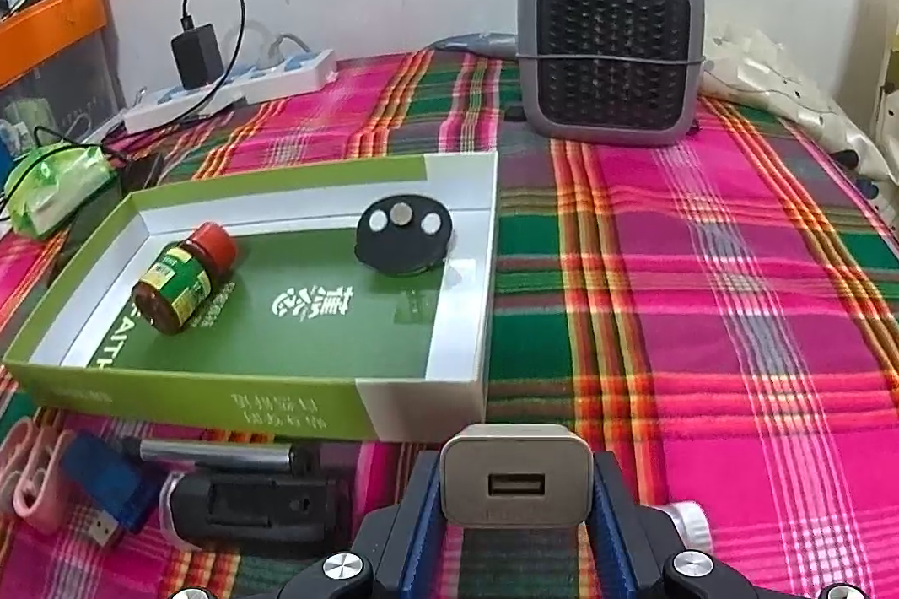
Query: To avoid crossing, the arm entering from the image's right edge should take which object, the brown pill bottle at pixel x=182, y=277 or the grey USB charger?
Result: the grey USB charger
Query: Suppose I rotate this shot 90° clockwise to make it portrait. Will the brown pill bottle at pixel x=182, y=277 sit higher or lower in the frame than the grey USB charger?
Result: higher
